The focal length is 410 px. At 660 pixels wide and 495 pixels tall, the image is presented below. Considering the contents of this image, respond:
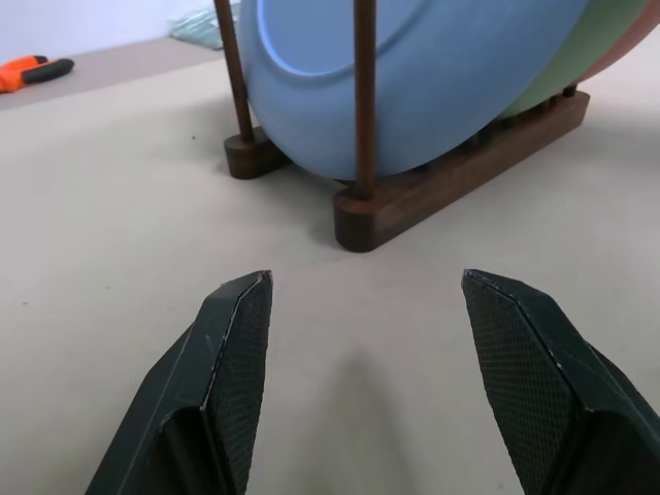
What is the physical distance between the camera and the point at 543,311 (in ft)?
0.24

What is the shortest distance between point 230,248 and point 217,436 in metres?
0.14

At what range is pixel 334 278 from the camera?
0.566 feet

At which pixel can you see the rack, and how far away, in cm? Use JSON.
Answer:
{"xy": [454, 175], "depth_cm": 20.4}

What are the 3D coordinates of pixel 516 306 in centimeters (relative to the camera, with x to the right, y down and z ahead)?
(3.5, 1.1, 7.6)

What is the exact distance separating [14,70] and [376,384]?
49.8 cm

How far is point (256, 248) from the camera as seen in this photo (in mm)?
190

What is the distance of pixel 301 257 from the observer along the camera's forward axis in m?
0.18

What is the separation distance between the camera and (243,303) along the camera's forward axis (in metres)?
0.08

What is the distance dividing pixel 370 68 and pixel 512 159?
131mm

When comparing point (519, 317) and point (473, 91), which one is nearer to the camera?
point (519, 317)

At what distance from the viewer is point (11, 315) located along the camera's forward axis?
15.8cm

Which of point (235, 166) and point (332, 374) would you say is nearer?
point (332, 374)

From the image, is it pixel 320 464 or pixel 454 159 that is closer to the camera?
pixel 320 464

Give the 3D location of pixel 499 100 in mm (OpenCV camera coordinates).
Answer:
(64, -56, 153)

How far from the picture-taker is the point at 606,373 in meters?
0.06

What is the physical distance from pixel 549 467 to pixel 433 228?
14.2cm

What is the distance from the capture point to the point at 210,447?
2.41 inches
